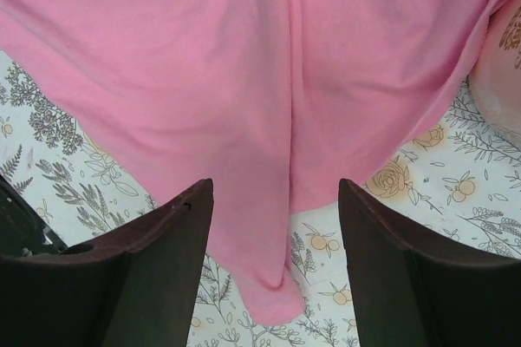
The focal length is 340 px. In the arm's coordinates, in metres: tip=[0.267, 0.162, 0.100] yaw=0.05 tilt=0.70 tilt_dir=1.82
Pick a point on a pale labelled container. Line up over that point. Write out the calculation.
Pale labelled container: pixel (513, 73)
Spot straight below the gripper: (295, 150)
Gap right in the picture ≈ 0.105 m
Gap up in the picture ≈ 0.050 m
Picture right, in the arm's axes = (cos(yaw), sin(yaw)) = (cos(0.05), sin(0.05)) = (0.999, 0.050)
Picture up, in the arm's axes = (-sin(yaw), cos(yaw)) = (-0.050, 0.999)
Move = gap right × picture right + gap up × picture up = 0.105 × (0.999, 0.050) + 0.050 × (-0.050, 0.999) = (0.102, 0.055) m
Target = tip + move = (0.267, 0.162) + (0.102, 0.055) = (0.369, 0.217) m
Length of the move = √(0.102² + 0.055²) = 0.116 m
Lined up before moving (within 0.02 m)? 0.116 ≥ 0.02, so no
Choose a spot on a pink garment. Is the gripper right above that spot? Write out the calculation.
Pink garment: pixel (269, 64)
Spot straight below the gripper: (295, 150)
Gap right in the picture ≈ -0.016 m
Gap up in the picture ≈ 0.055 m
Picture right, in the arm's axes = (cos(yaw), sin(yaw)) = (cos(0.05), sin(0.05)) = (0.999, 0.050)
Picture up, in the arm's axes = (-sin(yaw), cos(yaw)) = (-0.050, 0.999)
Move = gap right × picture right + gap up × picture up = -0.016 × (0.999, 0.050) + 0.055 × (-0.050, 0.999) = (-0.019, 0.054) m
Target = tip + move = (0.267, 0.162) + (-0.019, 0.054) = (0.248, 0.216) m
Length of the move = √((-0.019)² + 0.054²) = 0.057 m
Lined up (within 0.02 m)? 0.057 ≥ 0.02, so no
